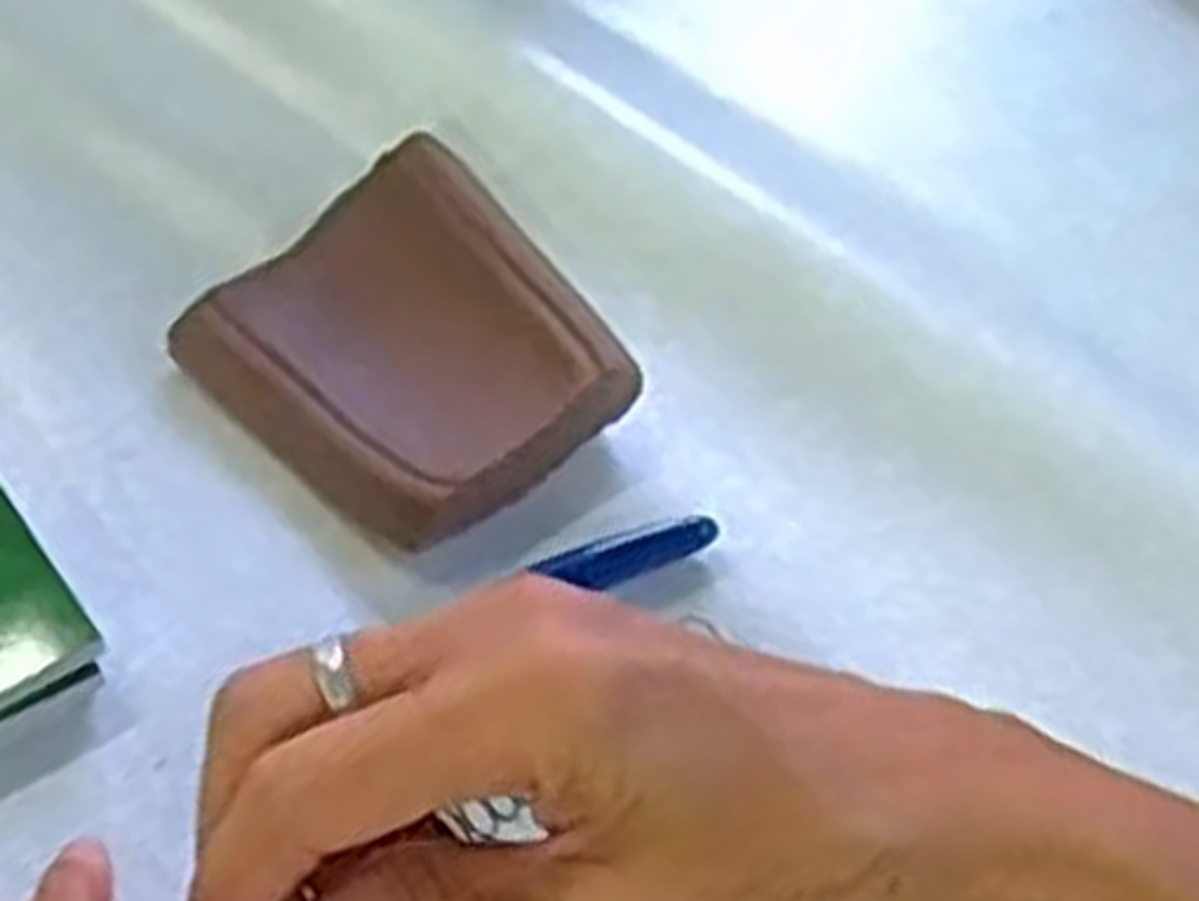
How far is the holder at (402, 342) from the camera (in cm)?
45.4
